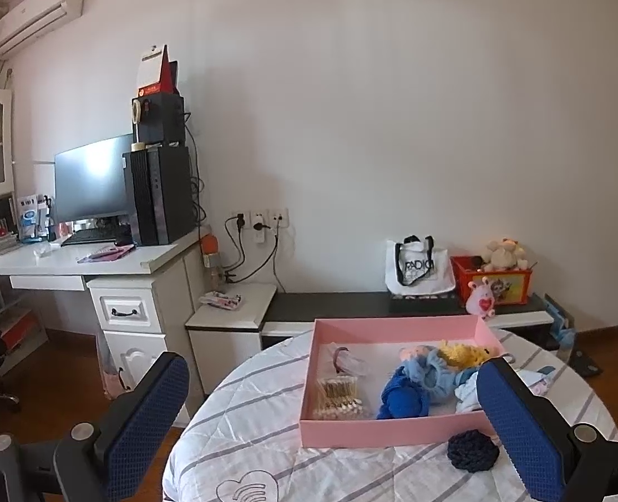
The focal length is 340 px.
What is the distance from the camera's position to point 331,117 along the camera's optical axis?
1292 millimetres

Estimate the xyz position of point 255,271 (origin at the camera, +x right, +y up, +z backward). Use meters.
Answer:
(-0.231, -0.088, -1.497)

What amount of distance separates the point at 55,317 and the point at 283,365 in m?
2.08

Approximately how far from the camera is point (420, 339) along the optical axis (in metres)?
0.54

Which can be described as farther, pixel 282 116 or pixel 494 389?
pixel 282 116

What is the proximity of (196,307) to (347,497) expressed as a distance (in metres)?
1.20

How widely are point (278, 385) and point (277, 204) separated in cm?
101.1

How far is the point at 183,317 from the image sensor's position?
1.24 metres

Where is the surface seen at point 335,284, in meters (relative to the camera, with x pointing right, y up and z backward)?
(0.111, -0.141, -1.475)

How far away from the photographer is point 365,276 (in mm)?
1451

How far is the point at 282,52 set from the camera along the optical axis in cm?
123.8

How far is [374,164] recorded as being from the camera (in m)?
1.33

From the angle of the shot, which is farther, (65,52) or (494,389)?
(65,52)

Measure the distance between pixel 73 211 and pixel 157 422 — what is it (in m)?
1.71

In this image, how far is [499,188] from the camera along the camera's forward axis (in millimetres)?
1289

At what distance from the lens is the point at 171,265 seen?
1.19 metres
